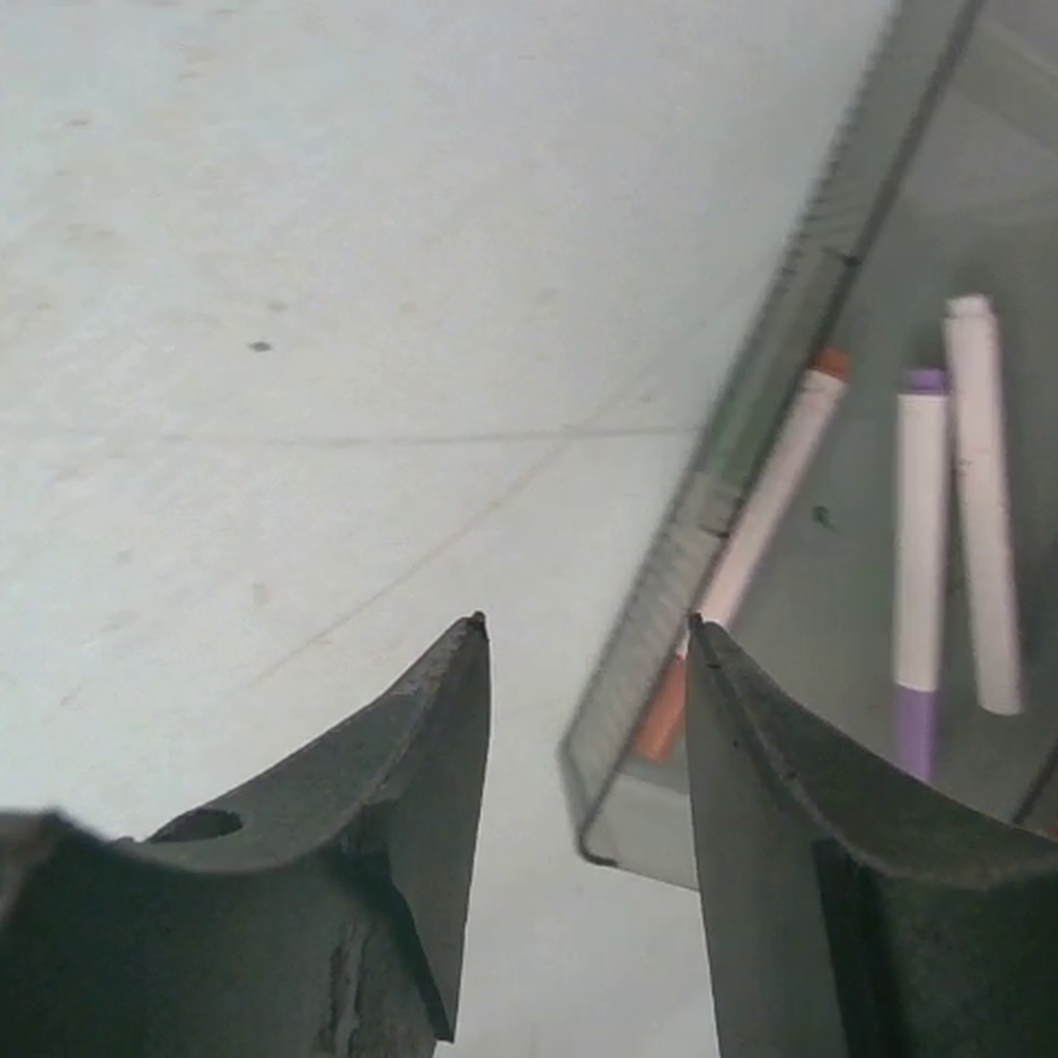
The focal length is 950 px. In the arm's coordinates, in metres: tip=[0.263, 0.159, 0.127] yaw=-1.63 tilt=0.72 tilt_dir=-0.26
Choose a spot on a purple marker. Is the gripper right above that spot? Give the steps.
Purple marker: at (922, 461)
Going straight down, the gripper lands at: (517, 510)
Error right in the picture ≈ 0.110 m
Error up in the picture ≈ 0.014 m
Picture right, in the arm's axes = (cos(yaw), sin(yaw)) = (cos(-1.63), sin(-1.63)) = (-0.059, -0.998)
Picture up, in the arm's axes = (-sin(yaw), cos(yaw)) = (0.998, -0.059)
Move = error right × picture right + error up × picture up = 0.110 × (-0.059, -0.998) + 0.014 × (0.998, -0.059) = (0.007, -0.111) m
Target = tip + move = (0.263, 0.159) + (0.007, -0.111) = (0.270, 0.048) m
Distance to move = √(0.007² + (-0.111)²) = 0.111 m
Lined up (within 0.02 m)? 0.111 ≥ 0.02, so no
